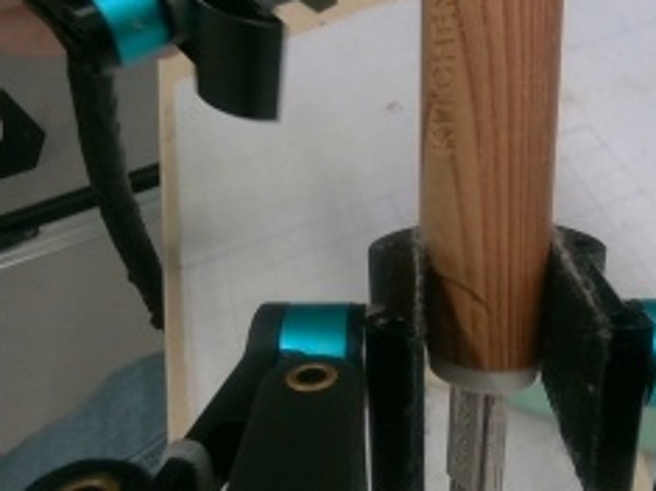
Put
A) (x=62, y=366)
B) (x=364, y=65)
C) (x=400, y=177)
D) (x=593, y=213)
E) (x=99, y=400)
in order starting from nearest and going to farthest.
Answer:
1. (x=593, y=213)
2. (x=400, y=177)
3. (x=99, y=400)
4. (x=364, y=65)
5. (x=62, y=366)

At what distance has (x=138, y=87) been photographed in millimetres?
1817

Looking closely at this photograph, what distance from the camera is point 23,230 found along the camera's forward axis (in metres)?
1.54

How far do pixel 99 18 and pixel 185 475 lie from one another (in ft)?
0.23

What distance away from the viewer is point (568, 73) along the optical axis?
0.36 m

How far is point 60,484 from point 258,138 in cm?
36.2

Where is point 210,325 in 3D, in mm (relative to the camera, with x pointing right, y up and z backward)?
(-57, -40, -315)

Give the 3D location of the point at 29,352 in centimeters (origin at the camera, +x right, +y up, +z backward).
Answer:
(-57.7, -21.2, -128.3)

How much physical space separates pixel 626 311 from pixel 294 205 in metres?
0.29

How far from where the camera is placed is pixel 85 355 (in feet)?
4.03

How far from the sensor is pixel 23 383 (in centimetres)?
123.2

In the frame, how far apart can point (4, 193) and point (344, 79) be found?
59.56 inches

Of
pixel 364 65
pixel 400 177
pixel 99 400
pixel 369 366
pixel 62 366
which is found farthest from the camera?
pixel 62 366

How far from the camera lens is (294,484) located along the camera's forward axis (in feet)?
0.18

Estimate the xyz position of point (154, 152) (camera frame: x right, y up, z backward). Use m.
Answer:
(-0.412, 0.227, -1.560)

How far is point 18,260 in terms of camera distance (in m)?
1.49

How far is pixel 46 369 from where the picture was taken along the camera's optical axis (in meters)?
1.24

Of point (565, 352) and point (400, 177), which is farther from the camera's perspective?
point (400, 177)

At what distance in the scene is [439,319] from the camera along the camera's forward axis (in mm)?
87

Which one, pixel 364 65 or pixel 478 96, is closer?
pixel 478 96

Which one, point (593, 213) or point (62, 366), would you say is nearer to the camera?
point (593, 213)

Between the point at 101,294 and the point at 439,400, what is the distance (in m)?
1.19

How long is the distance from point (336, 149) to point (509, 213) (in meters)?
0.30
